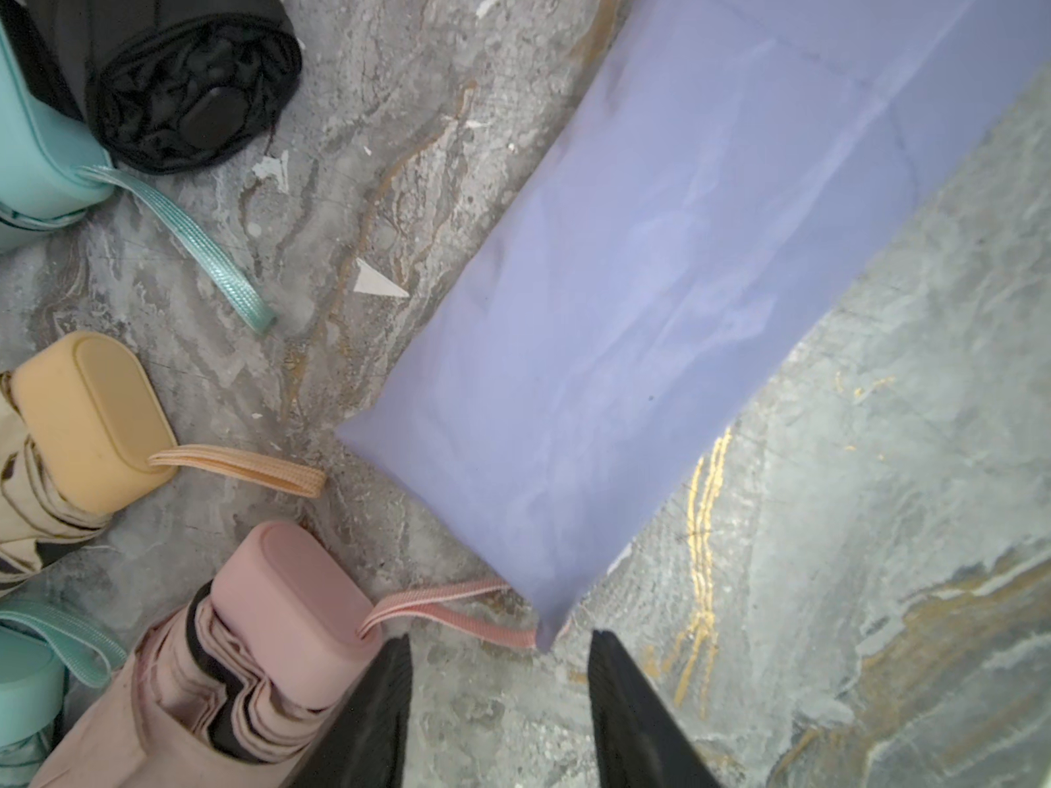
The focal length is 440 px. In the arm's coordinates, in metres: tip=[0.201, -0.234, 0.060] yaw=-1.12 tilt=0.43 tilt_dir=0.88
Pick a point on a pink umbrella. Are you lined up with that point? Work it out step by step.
Pink umbrella: at (290, 614)
Where the gripper would land: (528, 557)
Gap right in the picture: about -0.064 m
Gap up in the picture: about -0.009 m
Picture right, in the arm's axes = (cos(yaw), sin(yaw)) = (cos(-1.12), sin(-1.12)) = (0.436, -0.900)
Picture up, in the arm's axes = (-sin(yaw), cos(yaw)) = (0.900, 0.436)
Move = gap right * picture right + gap up * picture up = -0.064 * (0.436, -0.900) + (-0.009) * (0.900, 0.436) = (-0.036, 0.054) m
New position = tip + move = (0.201, -0.234) + (-0.036, 0.054) = (0.165, -0.180) m
Length of the move = sqrt((-0.036)^2 + 0.054^2) = 0.065 m
Lined up (within 0.02 m)? 0.065 >= 0.02, so no
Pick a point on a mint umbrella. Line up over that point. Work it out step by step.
Mint umbrella: at (2, 120)
Where the gripper would land: (528, 557)
Gap right in the picture: about -0.140 m
Gap up in the picture: about 0.121 m
Picture right, in the arm's axes = (cos(yaw), sin(yaw)) = (cos(-1.12), sin(-1.12)) = (0.436, -0.900)
Picture up, in the arm's axes = (-sin(yaw), cos(yaw)) = (0.900, 0.436)
Move = gap right * picture right + gap up * picture up = -0.140 * (0.436, -0.900) + 0.121 * (0.900, 0.436) = (0.048, 0.179) m
New position = tip + move = (0.201, -0.234) + (0.048, 0.179) = (0.249, -0.055) m
Length of the move = sqrt(0.048^2 + 0.179^2) = 0.185 m
Lined up before moving (within 0.02 m)? 0.185 >= 0.02, so no
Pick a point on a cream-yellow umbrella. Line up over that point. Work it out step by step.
Cream-yellow umbrella: at (84, 422)
Where the gripper would land: (528, 557)
Gap right in the picture: about -0.130 m
Gap up in the picture: about 0.042 m
Picture right, in the arm's axes = (cos(yaw), sin(yaw)) = (cos(-1.12), sin(-1.12)) = (0.436, -0.900)
Picture up, in the arm's axes = (-sin(yaw), cos(yaw)) = (0.900, 0.436)
Move = gap right * picture right + gap up * picture up = -0.130 * (0.436, -0.900) + 0.042 * (0.900, 0.436) = (-0.019, 0.135) m
New position = tip + move = (0.201, -0.234) + (-0.019, 0.135) = (0.182, -0.099) m
Length of the move = sqrt((-0.019)^2 + 0.135^2) = 0.136 m
Lined up before moving (within 0.02 m)? 0.136 >= 0.02, so no
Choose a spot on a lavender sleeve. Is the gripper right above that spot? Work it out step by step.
Lavender sleeve: at (667, 305)
Where the gripper would land: (528, 557)
Gap right in the picture: about 0.035 m
Gap up in the picture: about 0.071 m
Picture right, in the arm's axes = (cos(yaw), sin(yaw)) = (cos(-1.12), sin(-1.12)) = (0.436, -0.900)
Picture up, in the arm's axes = (-sin(yaw), cos(yaw)) = (0.900, 0.436)
Move = gap right * picture right + gap up * picture up = 0.035 * (0.436, -0.900) + 0.071 * (0.900, 0.436) = (0.079, -0.001) m
New position = tip + move = (0.201, -0.234) + (0.079, -0.001) = (0.280, -0.235) m
Length of the move = sqrt(0.079^2 + (-0.001)^2) = 0.079 m
Lined up (within 0.02 m)? 0.079 >= 0.02, so no
